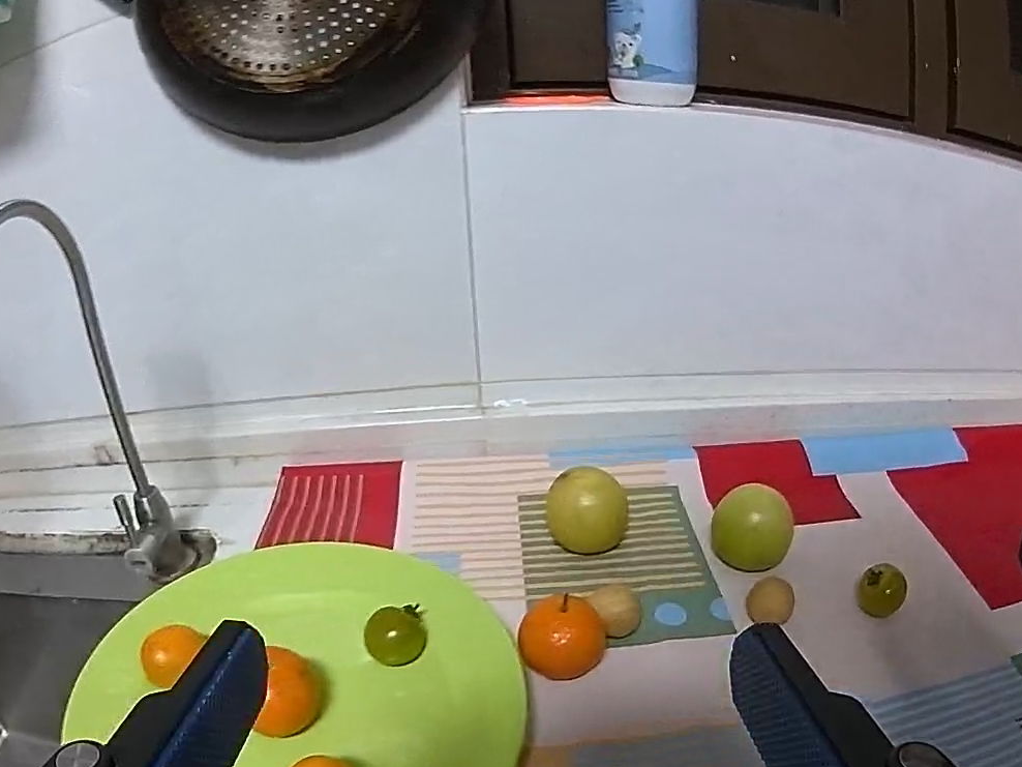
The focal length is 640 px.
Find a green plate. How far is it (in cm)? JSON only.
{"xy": [433, 730], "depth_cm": 25.4}
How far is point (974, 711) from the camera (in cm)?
23.1
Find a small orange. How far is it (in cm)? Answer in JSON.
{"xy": [560, 637], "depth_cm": 27.4}
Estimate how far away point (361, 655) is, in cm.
29.7
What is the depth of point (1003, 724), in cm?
21.9
